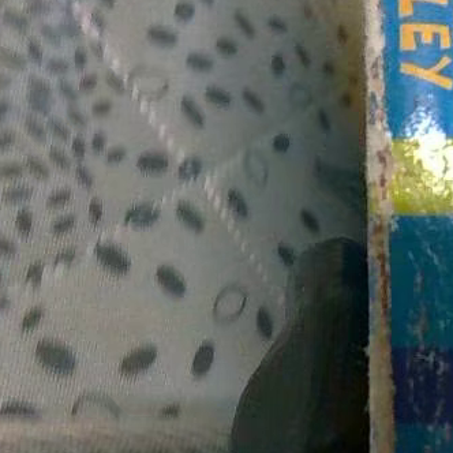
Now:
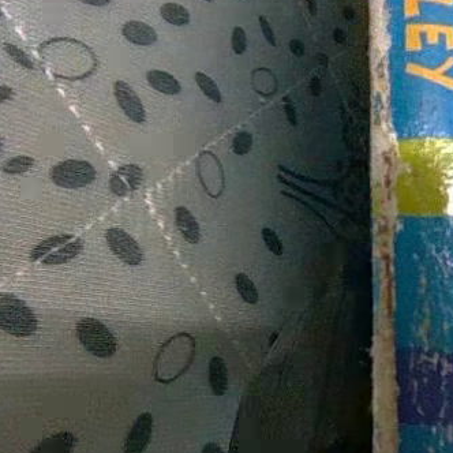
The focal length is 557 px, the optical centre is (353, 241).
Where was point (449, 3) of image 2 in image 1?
moved
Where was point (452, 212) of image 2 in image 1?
moved
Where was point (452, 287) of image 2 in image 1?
moved
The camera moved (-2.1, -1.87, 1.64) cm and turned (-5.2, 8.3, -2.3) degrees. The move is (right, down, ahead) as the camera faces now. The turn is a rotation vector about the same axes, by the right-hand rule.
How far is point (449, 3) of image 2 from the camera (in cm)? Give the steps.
Match in image 1: it moved, so can't triangulate
Depth by eye ≈ 6.6 cm
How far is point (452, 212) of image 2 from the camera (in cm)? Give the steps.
Match in image 1: it moved, so can't triangulate
Depth by eye ≈ 6.3 cm
